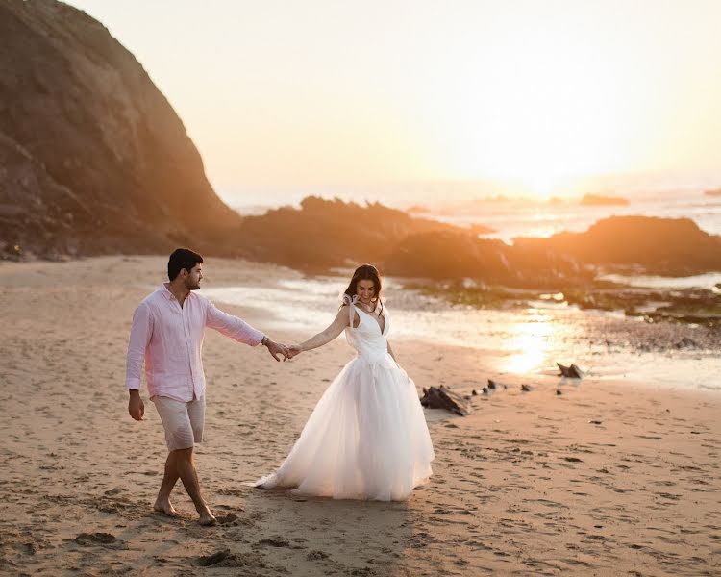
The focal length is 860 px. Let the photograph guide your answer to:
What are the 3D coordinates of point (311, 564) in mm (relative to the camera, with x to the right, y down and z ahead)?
(-338, 1916, 5977)

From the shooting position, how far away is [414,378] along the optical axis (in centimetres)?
1441

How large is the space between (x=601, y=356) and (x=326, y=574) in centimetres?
1260

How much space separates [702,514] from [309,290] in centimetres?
2189

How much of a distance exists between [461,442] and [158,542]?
185 inches

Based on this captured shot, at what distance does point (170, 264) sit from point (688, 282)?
2809cm

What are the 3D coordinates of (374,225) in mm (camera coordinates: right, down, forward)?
(733, -3310, 45156)

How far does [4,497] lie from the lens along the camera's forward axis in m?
7.11

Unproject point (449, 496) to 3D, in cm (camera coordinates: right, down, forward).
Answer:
(81, 190, 783)

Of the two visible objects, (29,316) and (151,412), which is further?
(29,316)

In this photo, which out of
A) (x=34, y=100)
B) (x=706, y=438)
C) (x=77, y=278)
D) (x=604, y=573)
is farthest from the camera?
(x=34, y=100)

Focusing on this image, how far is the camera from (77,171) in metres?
36.6

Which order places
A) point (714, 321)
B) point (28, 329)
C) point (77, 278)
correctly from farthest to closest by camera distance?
point (77, 278) → point (714, 321) → point (28, 329)

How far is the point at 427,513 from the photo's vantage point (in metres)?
7.27

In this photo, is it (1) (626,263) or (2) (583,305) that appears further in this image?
(1) (626,263)

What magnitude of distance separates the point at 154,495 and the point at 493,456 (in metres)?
3.79

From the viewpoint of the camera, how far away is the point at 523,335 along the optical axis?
20234mm

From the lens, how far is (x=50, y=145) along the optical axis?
119ft

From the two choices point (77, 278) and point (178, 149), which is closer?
point (77, 278)

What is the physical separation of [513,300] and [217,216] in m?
20.3

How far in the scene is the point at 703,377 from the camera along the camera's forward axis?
14.9m

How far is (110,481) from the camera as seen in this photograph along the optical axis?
782 cm

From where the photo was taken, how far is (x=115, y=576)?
5.58m
